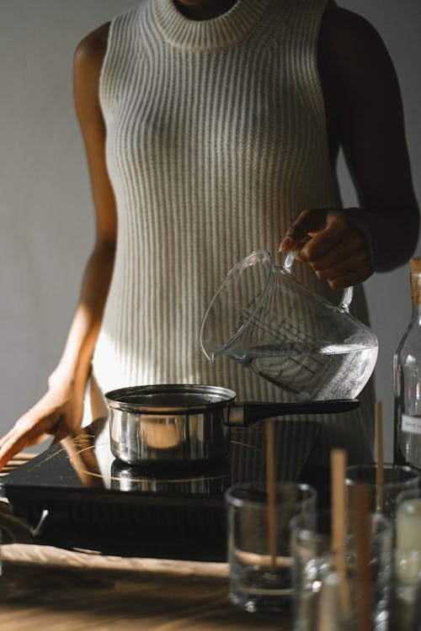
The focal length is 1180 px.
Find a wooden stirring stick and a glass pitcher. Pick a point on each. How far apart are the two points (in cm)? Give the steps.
Wooden stirring stick: at (338, 520), depth ≈ 95.4 cm
Glass pitcher: at (289, 332), depth ≈ 131.3 cm
Gap across the image ≈ 14.8 cm
Depth gap = 131.3 - 95.4 = 35.9 cm
Total distance = √(gap across the image² + depth gap²) = √(14.8² + 35.9²) = 38.8 cm
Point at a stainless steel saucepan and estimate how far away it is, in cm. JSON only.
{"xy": [189, 420], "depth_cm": 119.7}
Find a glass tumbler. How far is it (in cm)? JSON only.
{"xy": [263, 543], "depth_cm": 107.3}
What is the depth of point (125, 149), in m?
1.714
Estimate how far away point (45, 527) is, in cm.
121.5
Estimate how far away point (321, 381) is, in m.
1.297
